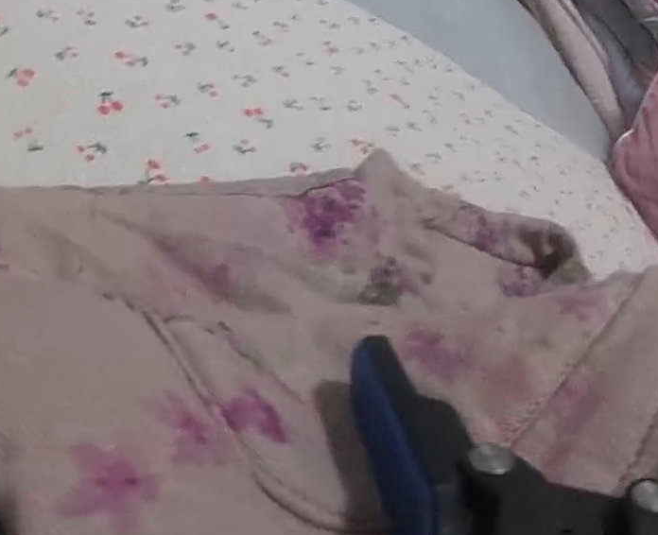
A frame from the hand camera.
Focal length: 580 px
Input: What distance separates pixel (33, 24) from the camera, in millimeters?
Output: The depth is 251 millimeters.
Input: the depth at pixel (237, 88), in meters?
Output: 0.320 meters.
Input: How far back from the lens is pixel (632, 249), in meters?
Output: Pixel (632, 249) sits about 0.624 meters away.
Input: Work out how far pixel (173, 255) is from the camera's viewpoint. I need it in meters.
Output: 0.182 meters from the camera.
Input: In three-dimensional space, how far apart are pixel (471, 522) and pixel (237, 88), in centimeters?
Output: 28.8 centimeters or so.
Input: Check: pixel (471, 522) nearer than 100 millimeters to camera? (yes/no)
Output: Yes.
